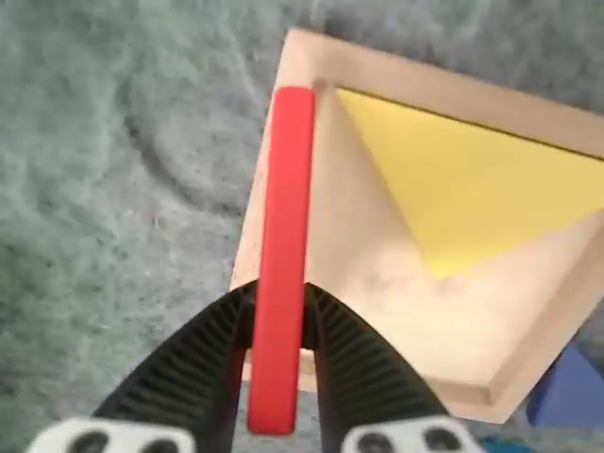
Depth ordering question: the point at (427, 336) in front of the yellow triangle at pixel (462, 189) relative to the camera? True or false?
false
Could you estimate how far the square wooden tray at pixel (444, 90) is from the camera (mm)? Leave out the unit.
111
Looking at this photo, is the point at (32, 243) farther from the camera than the point at (343, 85)? True or false?
true
Is the point at (61, 281) more than 200 millimetres from where the picture was taken? True or false?
false
For my depth test, please say which of the point at (384, 91) and the point at (123, 339) is the farther object.
point at (123, 339)
is the point at (180, 49) further away than 60 millimetres from cam
True or false?
true
How far is the square wooden tray at pixel (444, 90) from the yellow triangle at pixel (462, 189) (mm)? Leave out the unit.
29
